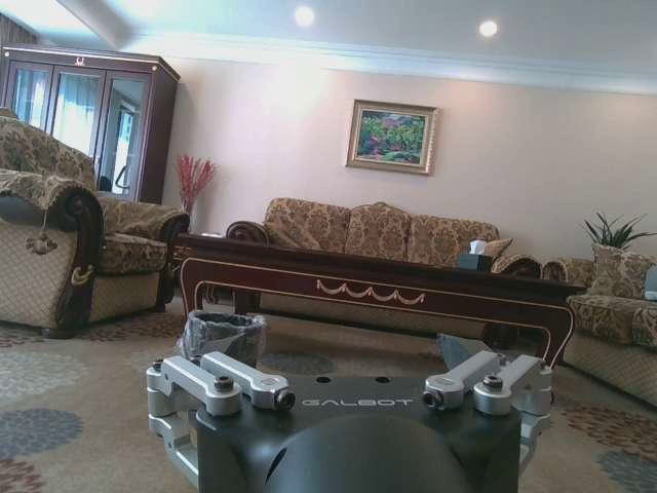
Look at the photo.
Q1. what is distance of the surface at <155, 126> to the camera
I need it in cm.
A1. 362.2 cm.

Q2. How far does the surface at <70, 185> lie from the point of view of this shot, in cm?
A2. It's about 149.6 cm away.

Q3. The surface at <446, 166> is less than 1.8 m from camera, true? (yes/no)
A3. no

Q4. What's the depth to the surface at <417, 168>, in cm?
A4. Looks like 369.3 cm.

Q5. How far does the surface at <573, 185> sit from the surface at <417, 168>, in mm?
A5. Best guess: 1395 mm.

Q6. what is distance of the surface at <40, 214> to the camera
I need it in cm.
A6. The camera is 148.8 cm from the surface at <40, 214>.

